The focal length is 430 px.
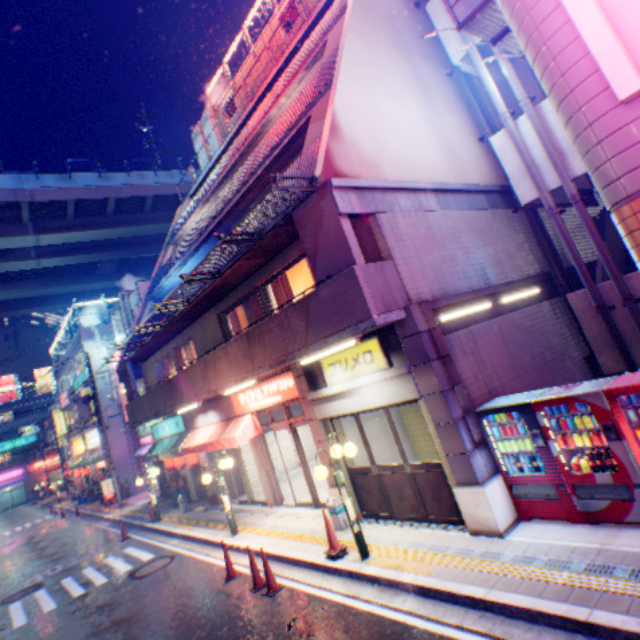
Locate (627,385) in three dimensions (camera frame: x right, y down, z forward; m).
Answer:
(4.51, 0.93, 6.84)

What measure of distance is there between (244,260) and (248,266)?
0.62m

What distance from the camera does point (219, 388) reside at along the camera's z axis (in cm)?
1350

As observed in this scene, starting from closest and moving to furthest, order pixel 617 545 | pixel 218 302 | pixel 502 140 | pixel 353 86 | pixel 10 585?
pixel 617 545 < pixel 353 86 < pixel 502 140 < pixel 218 302 < pixel 10 585

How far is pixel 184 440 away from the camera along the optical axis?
1785 cm

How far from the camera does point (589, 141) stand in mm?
6095

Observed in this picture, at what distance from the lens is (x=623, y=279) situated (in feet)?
34.0

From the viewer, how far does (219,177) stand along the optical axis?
63.2ft

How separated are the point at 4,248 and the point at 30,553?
29.3 m

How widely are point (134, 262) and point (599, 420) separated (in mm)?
58314

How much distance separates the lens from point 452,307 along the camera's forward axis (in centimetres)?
979

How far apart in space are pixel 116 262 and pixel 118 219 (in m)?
15.4

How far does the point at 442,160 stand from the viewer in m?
11.8

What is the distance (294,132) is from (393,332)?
21.7 feet

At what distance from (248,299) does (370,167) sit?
6.61m

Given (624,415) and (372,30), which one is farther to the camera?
(372,30)

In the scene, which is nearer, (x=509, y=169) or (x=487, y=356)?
(x=487, y=356)

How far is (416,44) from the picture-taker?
43.8 feet

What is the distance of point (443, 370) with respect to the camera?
873cm

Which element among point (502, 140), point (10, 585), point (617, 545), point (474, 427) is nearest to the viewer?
point (617, 545)

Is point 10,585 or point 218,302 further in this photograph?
point 10,585

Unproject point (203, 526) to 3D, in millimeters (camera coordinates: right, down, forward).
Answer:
(-4205, 7248, 15535)

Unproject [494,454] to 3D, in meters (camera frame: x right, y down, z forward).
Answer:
(3.25, 2.49, 8.64)
